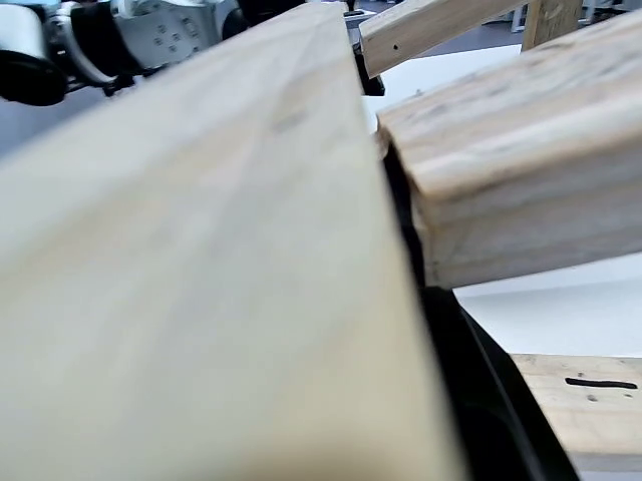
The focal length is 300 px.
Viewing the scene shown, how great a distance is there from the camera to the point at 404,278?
7.3cm

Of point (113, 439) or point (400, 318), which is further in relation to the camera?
point (400, 318)

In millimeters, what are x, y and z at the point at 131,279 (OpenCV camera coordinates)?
(-47, 5, 72)

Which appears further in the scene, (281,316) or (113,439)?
(281,316)

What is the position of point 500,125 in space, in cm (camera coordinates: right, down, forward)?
(3.6, -2.8, 6.5)

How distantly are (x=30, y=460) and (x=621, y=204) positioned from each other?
0.460 feet

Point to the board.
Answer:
(200, 250)

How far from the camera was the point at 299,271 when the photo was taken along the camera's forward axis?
0.077 m

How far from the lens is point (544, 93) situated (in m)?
0.065

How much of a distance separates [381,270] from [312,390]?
0.031 meters

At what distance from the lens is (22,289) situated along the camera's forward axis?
7.8 cm

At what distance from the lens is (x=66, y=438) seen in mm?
68

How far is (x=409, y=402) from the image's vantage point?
0.051m

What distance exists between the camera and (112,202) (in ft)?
0.397

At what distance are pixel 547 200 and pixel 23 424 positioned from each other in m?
0.122

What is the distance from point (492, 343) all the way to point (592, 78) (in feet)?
0.194

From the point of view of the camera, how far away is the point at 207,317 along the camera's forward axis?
6.0 cm
